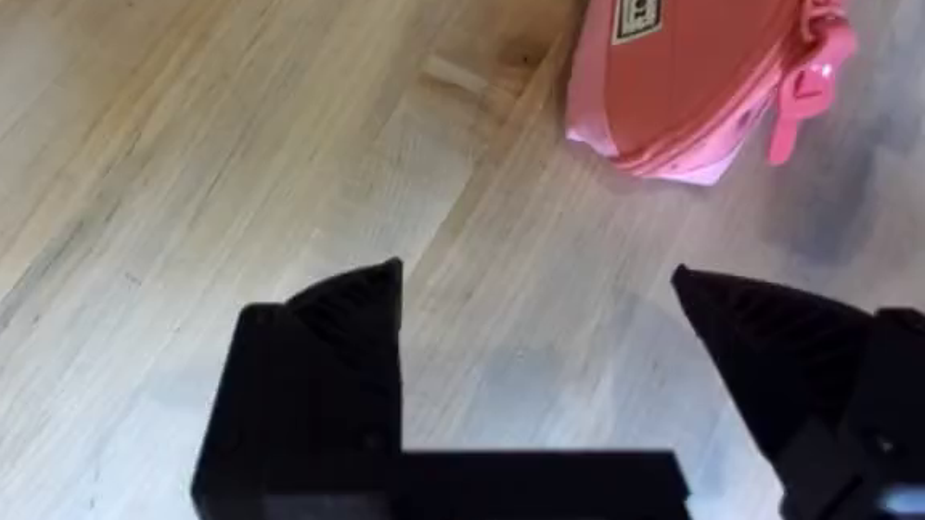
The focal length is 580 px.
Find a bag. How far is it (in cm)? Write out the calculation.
Location: (720, 40)
Edges: (572, 69), (837, 69)
Size in the image = 837 - 572 = 265 px
True size ≈ 9.6 cm
Depth = focal length * true size / size in the image = 580 * 9.6 / 265 = 21.0 cm
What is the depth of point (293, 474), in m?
0.096
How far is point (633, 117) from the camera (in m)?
0.235
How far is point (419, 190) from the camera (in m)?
0.261
